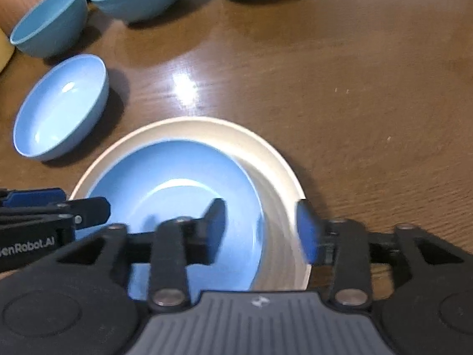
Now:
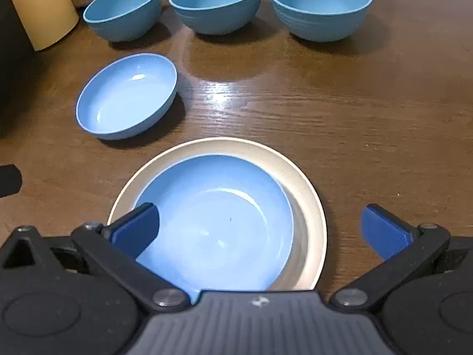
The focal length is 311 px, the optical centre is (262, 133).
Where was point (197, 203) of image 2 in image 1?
[148, 206]
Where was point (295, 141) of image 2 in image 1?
[250, 106]
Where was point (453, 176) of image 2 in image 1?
[448, 103]
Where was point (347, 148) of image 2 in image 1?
[313, 99]
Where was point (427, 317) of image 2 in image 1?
on the gripper
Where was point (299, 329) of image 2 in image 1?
on the gripper
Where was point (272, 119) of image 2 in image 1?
[219, 88]
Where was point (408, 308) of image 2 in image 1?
on the gripper
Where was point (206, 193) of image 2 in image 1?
[156, 192]
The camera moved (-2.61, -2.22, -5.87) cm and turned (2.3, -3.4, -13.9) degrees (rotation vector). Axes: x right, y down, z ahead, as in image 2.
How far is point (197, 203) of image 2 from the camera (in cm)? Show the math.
Same point in image 1: (148, 206)
Lens distortion: too large to triangulate
Depth by eye ~ 29.3 cm
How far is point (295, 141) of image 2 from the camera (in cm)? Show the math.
Same point in image 1: (250, 106)
Lens distortion: small
With the camera's turn undone = (250, 106) rotated by (-2.3, 3.4, 13.9) degrees = (274, 119)
Disparity in y = 119 - 141 = -22 px
Pixels from centre = 119 - 133 = -14 px
Depth = (focal length * move down - pixels from centre * move ahead) / disparity = (311 * (-2.22) - (-14) * (-5.87)) / (-22) = (-690.42 - 82.18) / (-22) = -772.6 / (-22) = 35.1 cm
